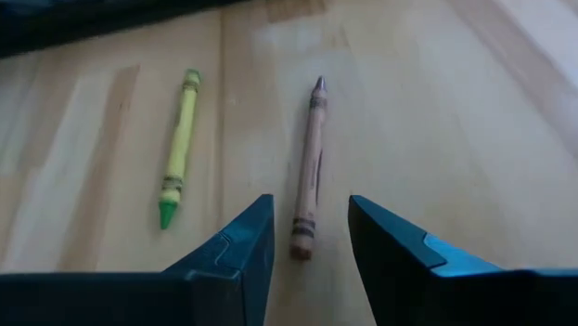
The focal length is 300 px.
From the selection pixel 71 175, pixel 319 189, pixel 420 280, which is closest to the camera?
pixel 420 280

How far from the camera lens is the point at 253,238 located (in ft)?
0.234

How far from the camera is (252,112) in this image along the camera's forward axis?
0.491ft

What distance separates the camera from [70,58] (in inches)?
7.94

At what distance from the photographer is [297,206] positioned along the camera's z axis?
0.385 feet

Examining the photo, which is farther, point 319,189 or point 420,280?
point 319,189

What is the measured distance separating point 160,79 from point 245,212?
0.124 meters

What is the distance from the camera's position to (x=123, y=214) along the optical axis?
0.429ft

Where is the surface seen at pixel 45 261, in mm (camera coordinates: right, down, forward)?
(-101, 41, 125)

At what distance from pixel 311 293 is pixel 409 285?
0.147 feet

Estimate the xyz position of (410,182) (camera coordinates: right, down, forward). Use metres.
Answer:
(0.048, 0.008, 0.118)

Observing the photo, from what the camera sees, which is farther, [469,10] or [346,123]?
[469,10]

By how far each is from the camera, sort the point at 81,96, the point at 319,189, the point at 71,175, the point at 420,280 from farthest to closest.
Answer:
the point at 81,96 > the point at 71,175 > the point at 319,189 > the point at 420,280

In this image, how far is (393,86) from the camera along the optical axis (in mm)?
144

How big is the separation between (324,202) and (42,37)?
0.790ft

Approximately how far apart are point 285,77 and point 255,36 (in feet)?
0.140

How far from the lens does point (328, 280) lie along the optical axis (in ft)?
0.341

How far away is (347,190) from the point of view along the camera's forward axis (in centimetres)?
12.0

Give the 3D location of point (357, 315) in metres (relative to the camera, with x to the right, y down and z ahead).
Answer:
(0.022, 0.049, 0.097)

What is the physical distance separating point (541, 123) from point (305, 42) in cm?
11.9

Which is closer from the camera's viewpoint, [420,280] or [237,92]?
[420,280]

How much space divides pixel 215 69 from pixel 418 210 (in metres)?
0.129

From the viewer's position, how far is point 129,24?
0.212m
